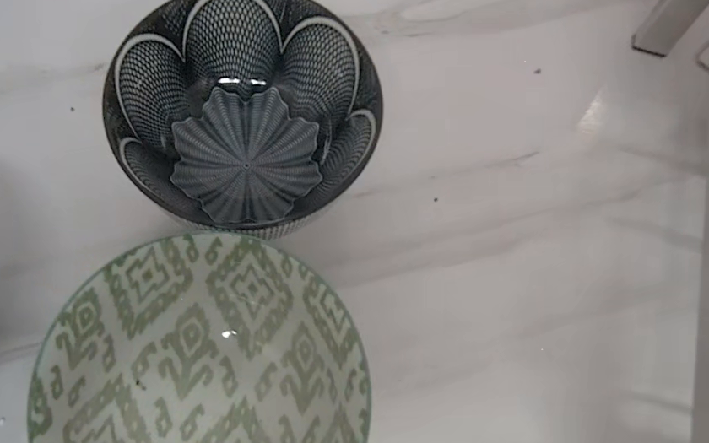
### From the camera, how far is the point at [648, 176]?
It's about 33 cm away.

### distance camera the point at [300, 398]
23 cm from the camera.

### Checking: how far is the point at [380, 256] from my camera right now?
Around 28 cm.

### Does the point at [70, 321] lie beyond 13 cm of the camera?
Yes.

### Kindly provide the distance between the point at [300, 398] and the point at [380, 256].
Somewhere around 8 cm.

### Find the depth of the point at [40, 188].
Estimated at 27 cm.

